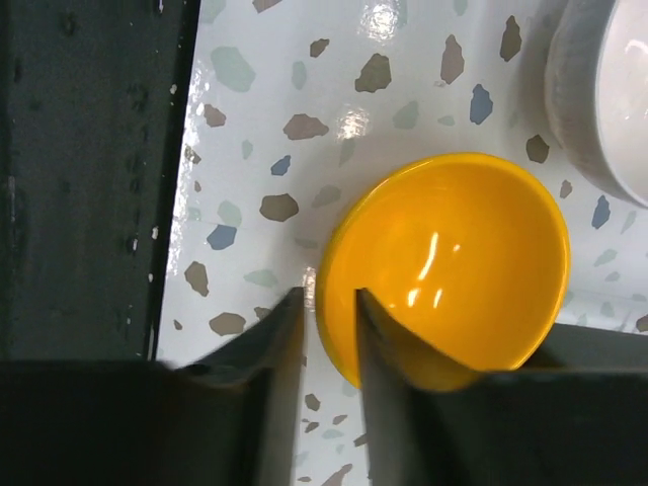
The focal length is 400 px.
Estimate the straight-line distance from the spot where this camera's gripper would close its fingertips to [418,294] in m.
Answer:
0.071

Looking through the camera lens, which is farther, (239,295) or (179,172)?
(239,295)

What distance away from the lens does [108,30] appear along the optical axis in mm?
161

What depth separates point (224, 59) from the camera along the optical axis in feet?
0.571

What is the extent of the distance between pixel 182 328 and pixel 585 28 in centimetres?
22.0

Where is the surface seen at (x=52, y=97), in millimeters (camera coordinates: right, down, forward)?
(-117, -63, 164)

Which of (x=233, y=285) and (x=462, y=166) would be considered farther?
(x=233, y=285)

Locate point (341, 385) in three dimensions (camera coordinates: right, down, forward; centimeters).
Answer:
(0.6, 8.3, 24.2)

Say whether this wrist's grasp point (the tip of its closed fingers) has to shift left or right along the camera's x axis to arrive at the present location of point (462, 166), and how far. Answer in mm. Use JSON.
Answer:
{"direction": "right", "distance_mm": 52}

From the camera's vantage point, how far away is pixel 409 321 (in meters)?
0.197

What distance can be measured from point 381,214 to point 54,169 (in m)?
0.148

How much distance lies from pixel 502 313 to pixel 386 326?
0.108 m

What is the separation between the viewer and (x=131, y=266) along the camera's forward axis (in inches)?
7.66

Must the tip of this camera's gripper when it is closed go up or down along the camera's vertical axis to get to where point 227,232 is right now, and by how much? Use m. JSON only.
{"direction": "up", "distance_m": 0.026}

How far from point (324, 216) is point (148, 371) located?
173 millimetres

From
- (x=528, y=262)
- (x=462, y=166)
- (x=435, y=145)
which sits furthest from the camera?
(x=435, y=145)

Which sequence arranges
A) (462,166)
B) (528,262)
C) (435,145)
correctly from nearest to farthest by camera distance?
(462,166), (528,262), (435,145)

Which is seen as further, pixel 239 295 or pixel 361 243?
pixel 239 295

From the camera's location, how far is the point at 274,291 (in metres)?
0.214

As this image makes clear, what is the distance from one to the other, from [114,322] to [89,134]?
3.67 inches

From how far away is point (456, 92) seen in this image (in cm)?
19.5

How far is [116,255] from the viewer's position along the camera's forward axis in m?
0.191

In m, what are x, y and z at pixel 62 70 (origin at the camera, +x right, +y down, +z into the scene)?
(-0.111, -0.074, 0.162)

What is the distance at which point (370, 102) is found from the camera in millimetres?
190

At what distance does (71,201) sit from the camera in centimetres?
17.9

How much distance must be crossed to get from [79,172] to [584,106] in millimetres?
208

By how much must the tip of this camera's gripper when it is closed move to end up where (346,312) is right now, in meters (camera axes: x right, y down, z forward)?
(0.008, 0.010, 0.026)
